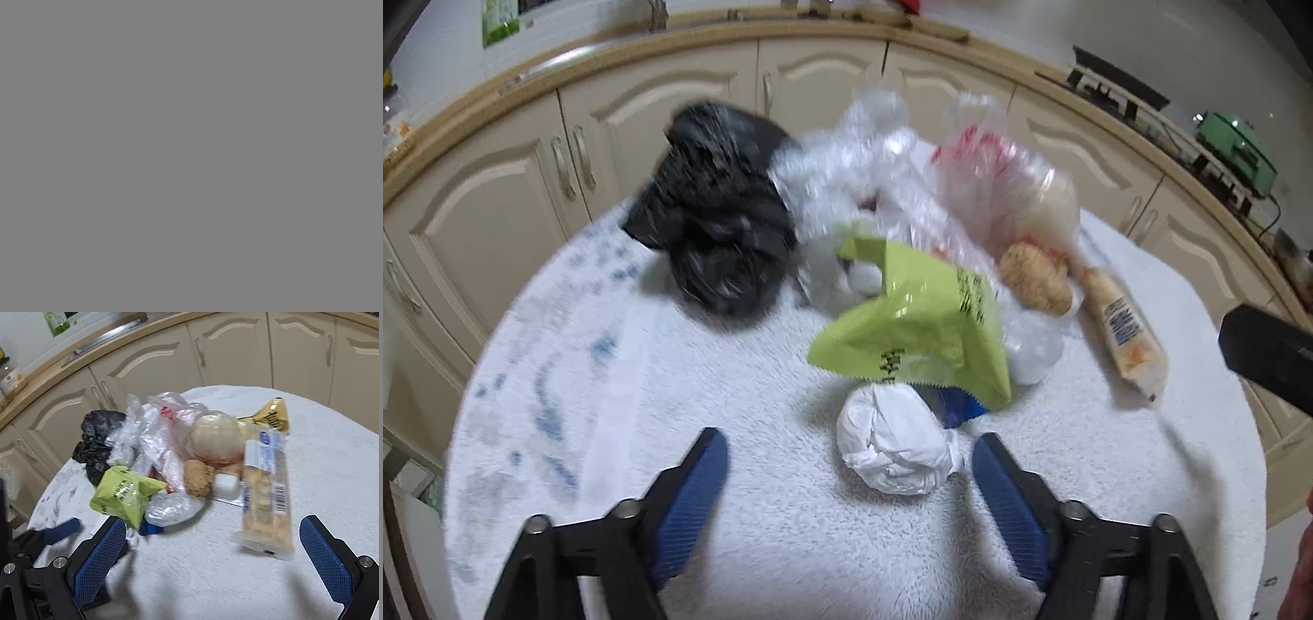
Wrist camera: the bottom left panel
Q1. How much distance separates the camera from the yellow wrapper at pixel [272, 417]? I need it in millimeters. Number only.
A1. 238

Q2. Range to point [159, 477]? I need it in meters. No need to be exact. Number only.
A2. 0.24

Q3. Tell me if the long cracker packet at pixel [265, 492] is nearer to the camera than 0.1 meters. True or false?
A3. False.

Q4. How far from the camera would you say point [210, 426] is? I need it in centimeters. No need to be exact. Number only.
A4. 20

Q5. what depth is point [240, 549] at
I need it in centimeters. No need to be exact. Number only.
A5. 18

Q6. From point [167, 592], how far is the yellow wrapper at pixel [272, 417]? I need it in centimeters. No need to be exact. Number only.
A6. 23

